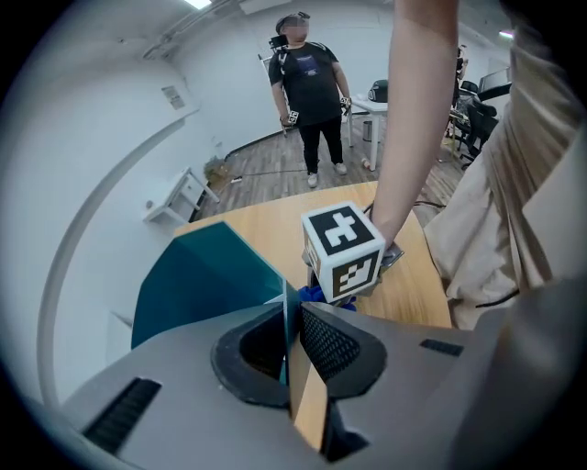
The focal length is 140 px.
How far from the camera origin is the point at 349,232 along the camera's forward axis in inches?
4.94

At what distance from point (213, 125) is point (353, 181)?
11.903 ft

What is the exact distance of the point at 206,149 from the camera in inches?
103.98

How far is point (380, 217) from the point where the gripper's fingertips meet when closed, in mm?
142

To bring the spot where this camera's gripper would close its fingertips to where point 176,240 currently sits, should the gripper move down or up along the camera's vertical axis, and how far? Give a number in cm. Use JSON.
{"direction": "up", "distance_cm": 4.6}

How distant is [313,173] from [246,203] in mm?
1029

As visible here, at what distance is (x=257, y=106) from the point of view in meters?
2.481

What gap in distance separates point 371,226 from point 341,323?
0.095 meters

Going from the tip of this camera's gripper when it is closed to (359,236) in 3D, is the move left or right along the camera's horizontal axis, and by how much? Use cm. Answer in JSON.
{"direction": "right", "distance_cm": 5.1}

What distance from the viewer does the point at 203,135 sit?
8.192ft

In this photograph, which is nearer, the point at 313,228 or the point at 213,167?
the point at 313,228

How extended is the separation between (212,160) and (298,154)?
6.392 ft

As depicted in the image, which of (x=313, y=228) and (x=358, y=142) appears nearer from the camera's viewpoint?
(x=313, y=228)

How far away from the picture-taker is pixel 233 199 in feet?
6.884

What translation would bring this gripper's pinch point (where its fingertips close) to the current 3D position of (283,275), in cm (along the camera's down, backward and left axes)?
(6.8, -28.8, 4.1)

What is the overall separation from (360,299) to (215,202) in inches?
102.33

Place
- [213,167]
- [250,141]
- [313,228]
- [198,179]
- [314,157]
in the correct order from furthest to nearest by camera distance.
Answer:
[250,141] → [213,167] → [198,179] → [314,157] → [313,228]

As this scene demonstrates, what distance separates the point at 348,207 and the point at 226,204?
2.325 metres

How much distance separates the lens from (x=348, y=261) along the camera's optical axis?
0.116m

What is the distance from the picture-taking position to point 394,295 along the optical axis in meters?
0.288

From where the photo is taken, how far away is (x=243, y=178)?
2371 millimetres

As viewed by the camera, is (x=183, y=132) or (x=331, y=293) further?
(x=183, y=132)

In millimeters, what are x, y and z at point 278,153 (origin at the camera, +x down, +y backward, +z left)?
(-1599, -2512, 332)

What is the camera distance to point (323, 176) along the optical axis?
177.6cm

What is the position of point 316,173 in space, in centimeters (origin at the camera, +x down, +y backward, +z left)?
(-79.5, -169.6, -28.0)

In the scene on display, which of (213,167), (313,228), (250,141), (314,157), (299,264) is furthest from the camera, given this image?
(250,141)

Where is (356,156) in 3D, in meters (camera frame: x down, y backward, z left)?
(-1.177, -1.836, -0.921)
